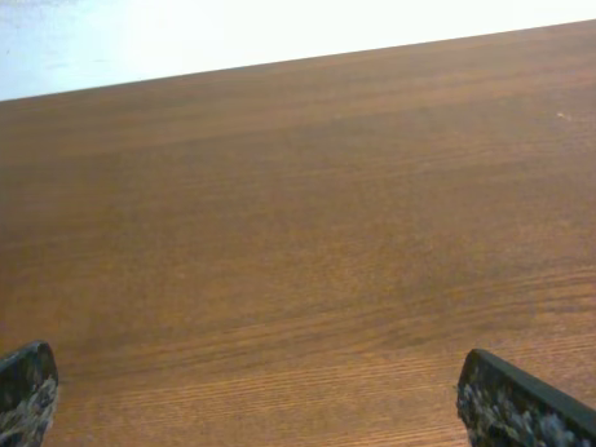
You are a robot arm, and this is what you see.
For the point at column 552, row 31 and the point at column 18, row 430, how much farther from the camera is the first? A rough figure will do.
51 centimeters
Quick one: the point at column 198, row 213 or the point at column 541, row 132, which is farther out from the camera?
The point at column 541, row 132
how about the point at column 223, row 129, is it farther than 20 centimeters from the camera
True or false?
True
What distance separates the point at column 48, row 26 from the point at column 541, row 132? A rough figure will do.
58 centimeters
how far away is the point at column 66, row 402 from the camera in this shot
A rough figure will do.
28 centimeters
